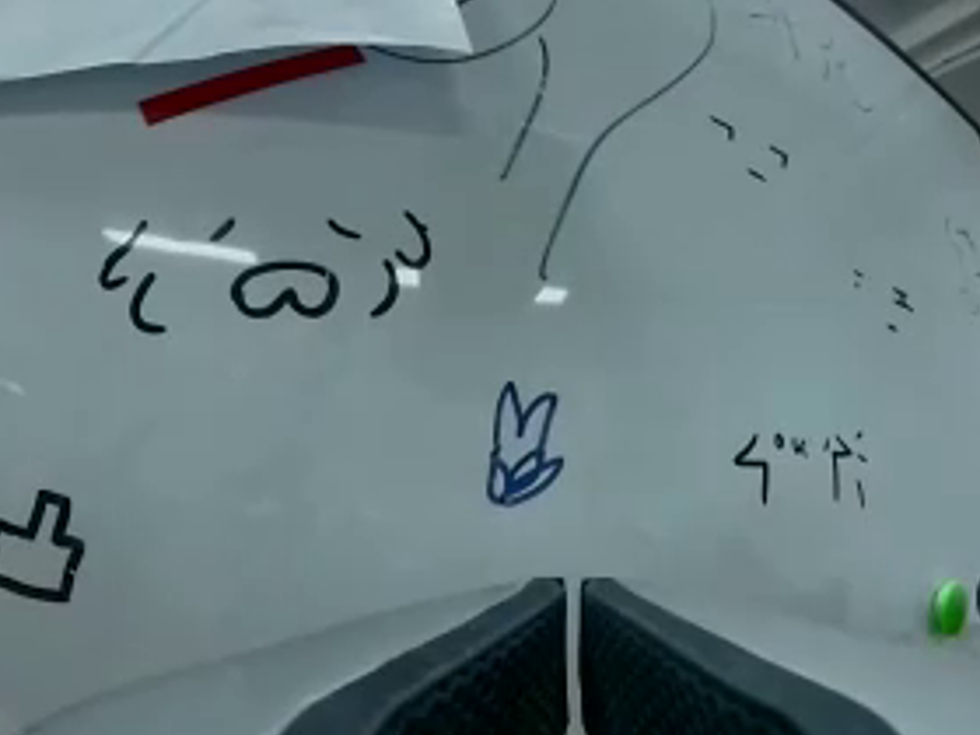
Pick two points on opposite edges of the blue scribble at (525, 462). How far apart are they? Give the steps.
True span ≈ 3.0 cm
Opposite edges: (520, 501), (533, 404)
Apparent span = √((533 − 520)² + (501 − 404)²) = 98 px
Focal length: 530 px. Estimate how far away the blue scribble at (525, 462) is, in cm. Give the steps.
Distance from the camera = focal length × true span / apparent span = 530 × 3.0 / 98 = 16.2 cm
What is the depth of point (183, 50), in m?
0.147
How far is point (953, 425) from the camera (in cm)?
28.7
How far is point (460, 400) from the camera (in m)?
0.153
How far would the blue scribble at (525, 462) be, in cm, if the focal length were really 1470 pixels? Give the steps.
Distance from the camera = focal length × true span / apparent span = 1470 × 3.0 / 98 = 45.0 cm
